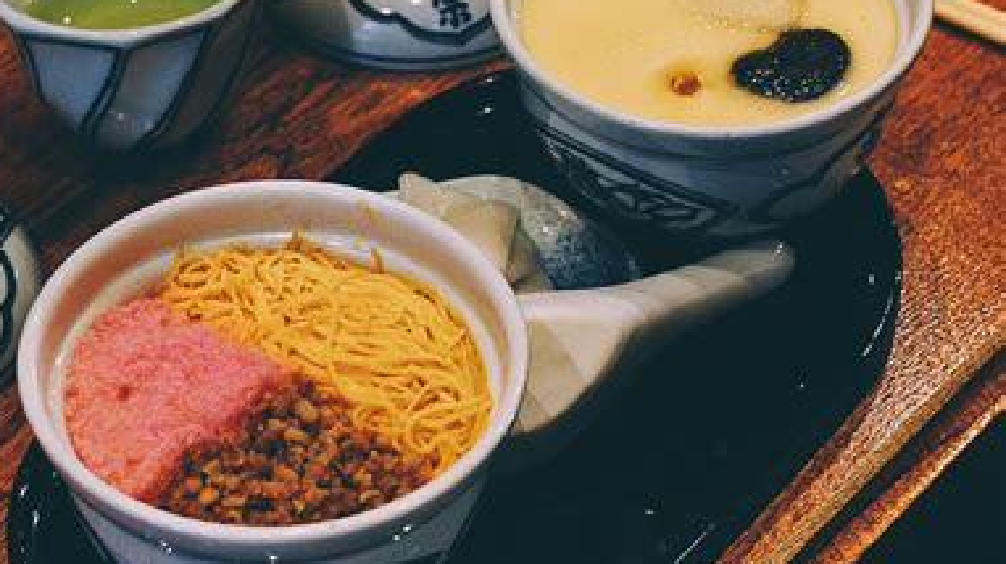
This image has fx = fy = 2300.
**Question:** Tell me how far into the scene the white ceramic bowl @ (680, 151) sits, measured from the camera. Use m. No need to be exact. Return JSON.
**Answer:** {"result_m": 0.62}

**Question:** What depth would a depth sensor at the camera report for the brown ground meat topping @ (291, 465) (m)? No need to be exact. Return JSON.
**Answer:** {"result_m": 0.58}

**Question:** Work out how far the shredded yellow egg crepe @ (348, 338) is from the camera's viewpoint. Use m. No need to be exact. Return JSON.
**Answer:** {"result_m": 0.61}

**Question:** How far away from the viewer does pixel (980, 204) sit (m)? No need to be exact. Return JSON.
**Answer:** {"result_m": 0.72}

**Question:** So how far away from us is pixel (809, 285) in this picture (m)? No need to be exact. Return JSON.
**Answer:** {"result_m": 0.68}

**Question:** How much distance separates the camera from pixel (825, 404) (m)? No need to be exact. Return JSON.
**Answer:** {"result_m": 0.65}

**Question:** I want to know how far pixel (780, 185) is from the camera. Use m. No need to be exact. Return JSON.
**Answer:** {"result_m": 0.63}

